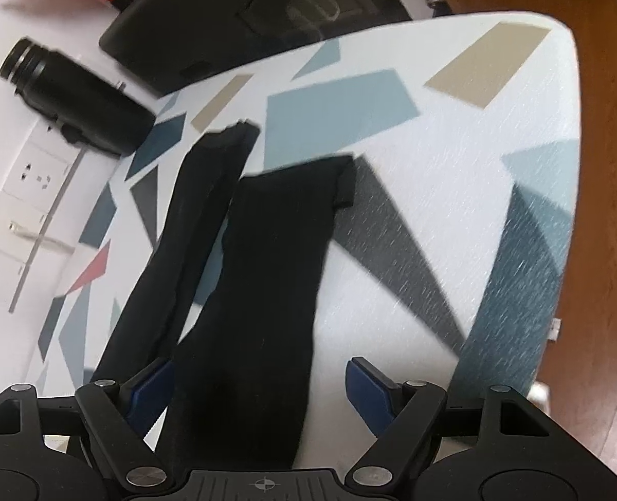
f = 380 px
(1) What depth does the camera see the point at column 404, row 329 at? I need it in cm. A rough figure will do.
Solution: 17
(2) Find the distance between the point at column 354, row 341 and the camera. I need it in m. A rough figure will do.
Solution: 0.19
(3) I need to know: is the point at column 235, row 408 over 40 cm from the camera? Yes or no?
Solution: No
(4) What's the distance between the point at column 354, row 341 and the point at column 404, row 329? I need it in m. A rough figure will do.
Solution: 0.03
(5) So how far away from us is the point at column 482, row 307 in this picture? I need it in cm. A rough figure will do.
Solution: 15
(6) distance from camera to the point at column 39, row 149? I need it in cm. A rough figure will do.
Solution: 47
